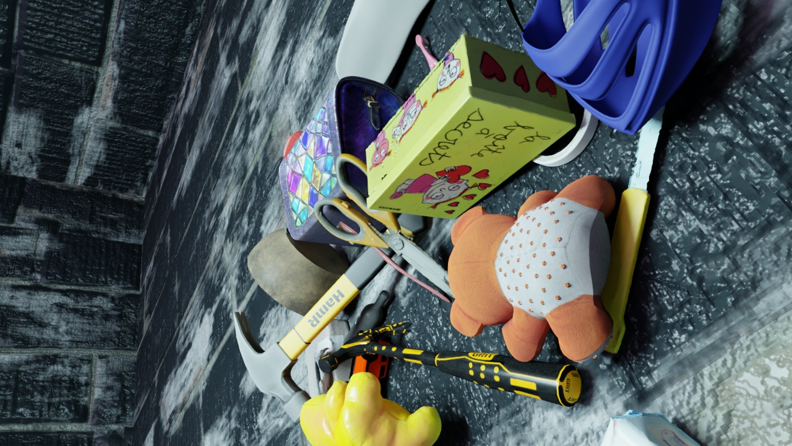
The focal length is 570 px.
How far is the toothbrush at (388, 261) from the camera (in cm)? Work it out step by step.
Opposite edges: (338, 223), (448, 302)
True size across the line of sight ≈ 16.8 cm
Size in pixels = √((448 - 338)² + (302 - 223)²) = 135 px
Distance = focal length · true size / size in pixels = 570 · 16.8 / 135 = 70.9 cm
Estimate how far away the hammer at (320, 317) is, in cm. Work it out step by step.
Opposite edges: (424, 216), (289, 417)
True size across the line of sight ≈ 32.0 cm
Size in pixels = √((424 - 289)² + (417 - 216)²) = 242 px
Distance = focal length · true size / size in pixels = 570 · 32.0 / 242 = 75.4 cm
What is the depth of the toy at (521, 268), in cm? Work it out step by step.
Opposite edges: (580, 177), (580, 361)
True size across the line of sight ≈ 16.7 cm
Size in pixels = 361 - 177 = 184 px
Distance = focal length · true size / size in pixels = 570 · 16.7 / 184 = 51.7 cm
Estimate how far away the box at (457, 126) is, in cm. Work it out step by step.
Opposite edges: (519, 52), (373, 209)
True size across the line of sight ≈ 22.3 cm
Size in pixels = √((519 - 373)² + (209 - 52)²) = 214 px
Distance = focal length · true size / size in pixels = 570 · 22.3 / 214 = 59.4 cm
